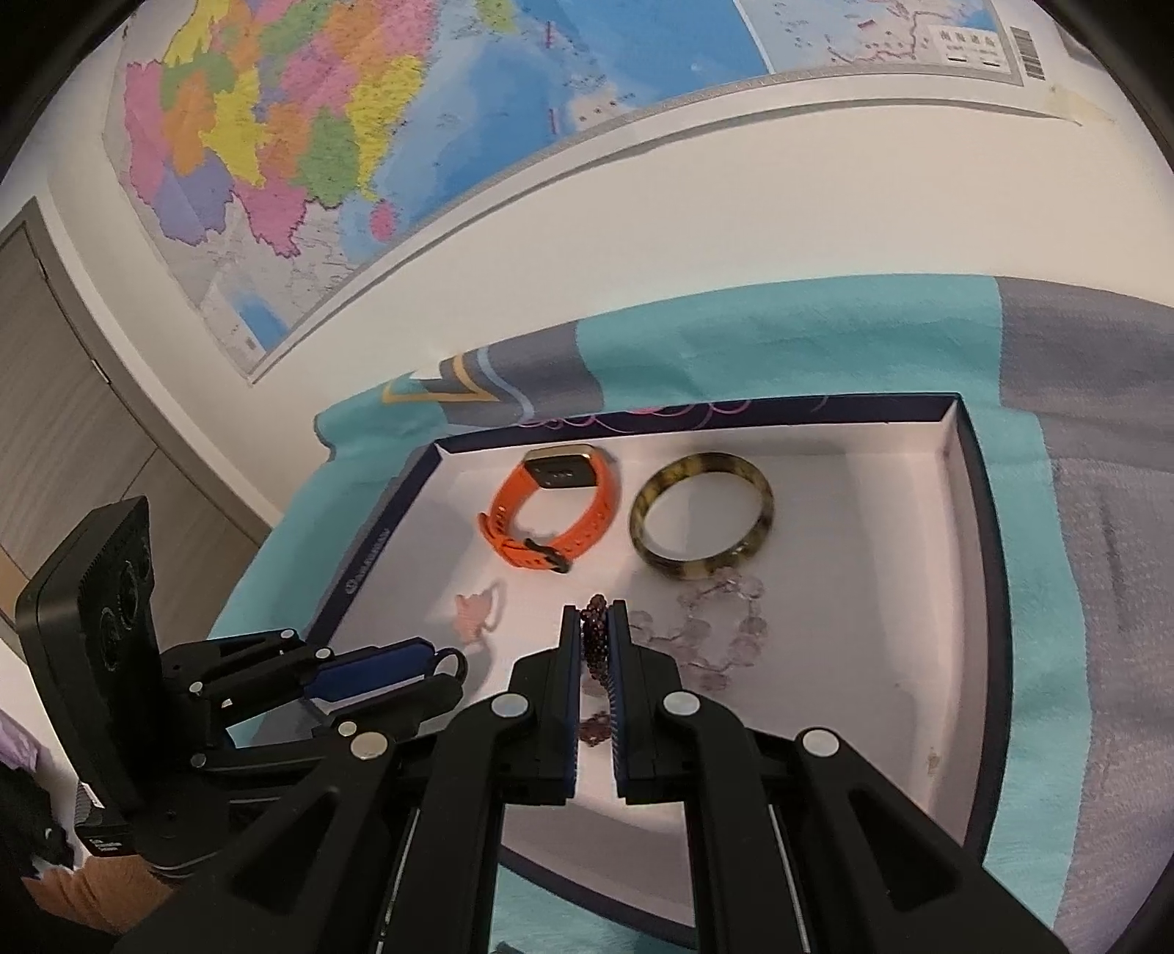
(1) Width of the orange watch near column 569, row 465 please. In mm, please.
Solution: about 66 millimeters
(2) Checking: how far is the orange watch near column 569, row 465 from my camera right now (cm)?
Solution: about 22.0 centimeters
